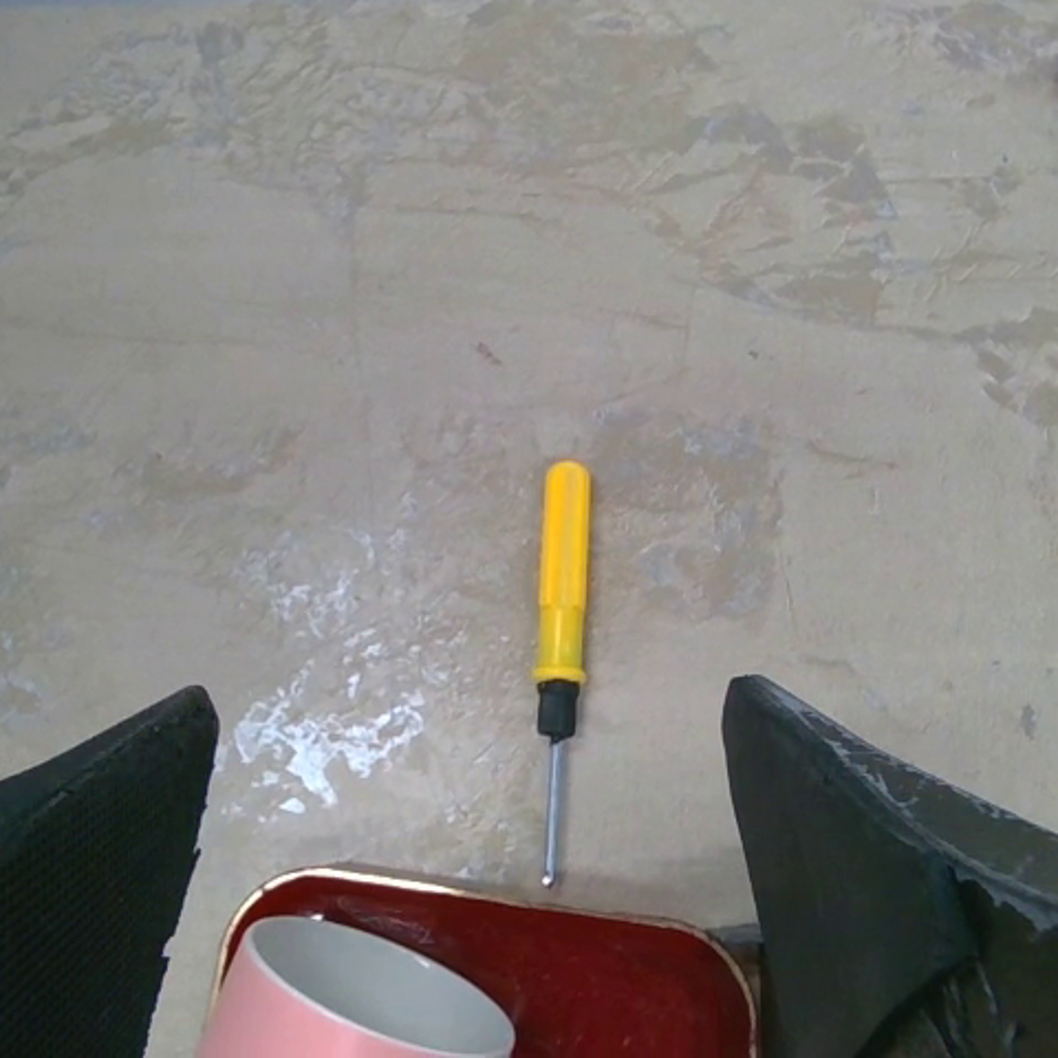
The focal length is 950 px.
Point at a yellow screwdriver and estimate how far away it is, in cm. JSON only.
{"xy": [567, 483], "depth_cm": 34.4}
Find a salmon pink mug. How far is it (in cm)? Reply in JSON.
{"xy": [338, 1001], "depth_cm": 25.0}
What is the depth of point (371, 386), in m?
0.377
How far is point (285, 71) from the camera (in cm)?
42.8
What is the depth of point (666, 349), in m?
0.376
